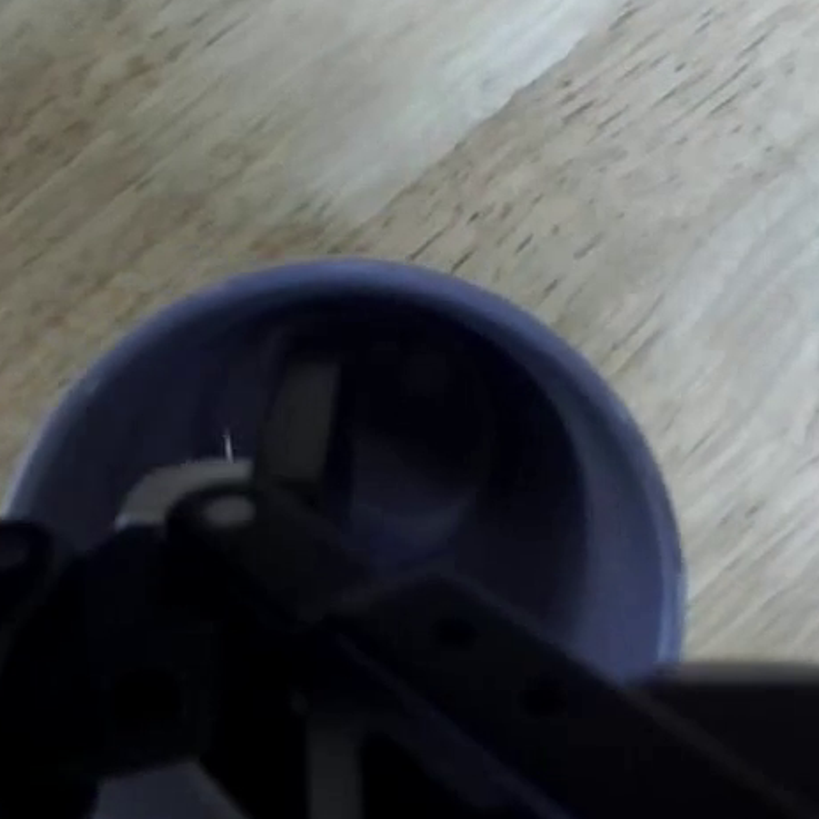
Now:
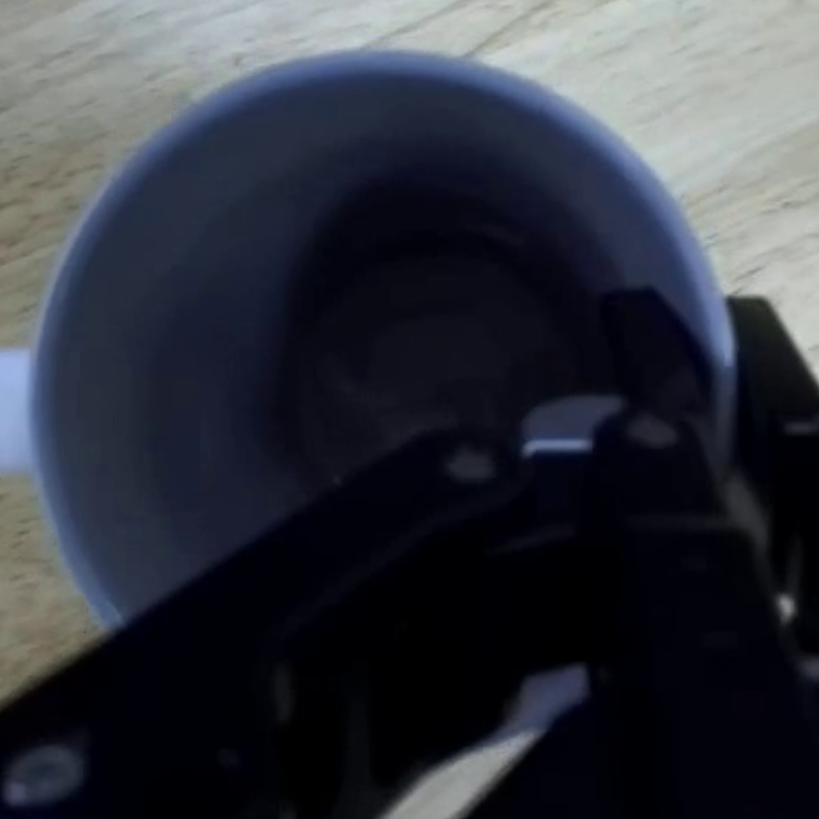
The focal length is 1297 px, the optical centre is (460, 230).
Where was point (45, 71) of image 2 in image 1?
out of view
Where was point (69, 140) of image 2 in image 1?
[17, 78]
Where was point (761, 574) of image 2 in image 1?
on the gripper
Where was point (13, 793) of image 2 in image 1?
on the gripper
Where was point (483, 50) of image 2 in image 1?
out of view
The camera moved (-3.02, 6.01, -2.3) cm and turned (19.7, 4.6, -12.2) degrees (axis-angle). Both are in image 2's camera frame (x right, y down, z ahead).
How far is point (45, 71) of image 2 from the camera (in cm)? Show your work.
In image 1: out of view, so can't triangulate
Depth ≈ 29.5 cm
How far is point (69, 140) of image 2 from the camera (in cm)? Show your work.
In image 1: (17, 78)
Lens distortion: small
With the camera's turn undone = (17, 78) rotated by (-19.7, -4.6, 12.2) degrees = (-111, 422)
Disparity in y = 422 - 140 = 282 px
Pixels from centre = 422 - 230 = 192 px
Depth = (focal length * move down - pixels from centre * move ahead) / disparity = (1297 * 6.01 - 192 * (-2.3)) / 282 = (7794.97 - (-441.6)) / 282 = 8236.57 / 282 = 29.2 cm
